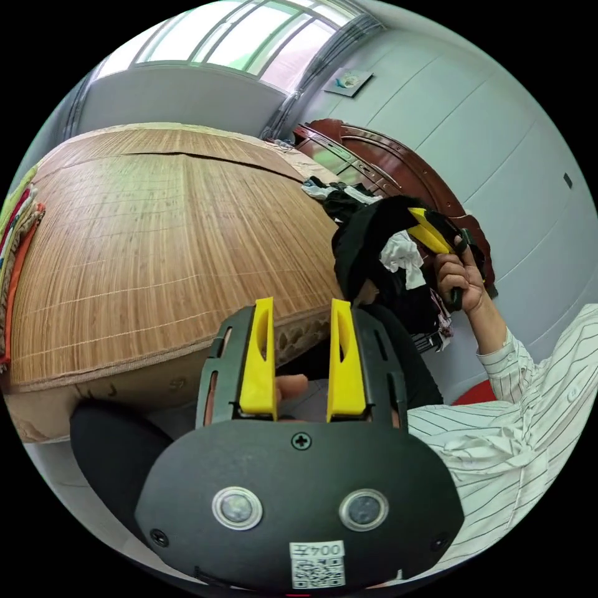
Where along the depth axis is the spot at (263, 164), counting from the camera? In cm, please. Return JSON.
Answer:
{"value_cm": 109.4}
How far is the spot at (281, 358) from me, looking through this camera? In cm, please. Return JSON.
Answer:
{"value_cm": 49.1}
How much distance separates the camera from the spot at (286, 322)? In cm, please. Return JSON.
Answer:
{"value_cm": 43.3}
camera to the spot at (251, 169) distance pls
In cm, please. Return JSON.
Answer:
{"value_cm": 94.1}
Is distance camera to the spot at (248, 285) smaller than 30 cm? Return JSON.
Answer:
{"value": false}
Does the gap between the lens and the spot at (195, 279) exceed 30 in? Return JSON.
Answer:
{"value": false}
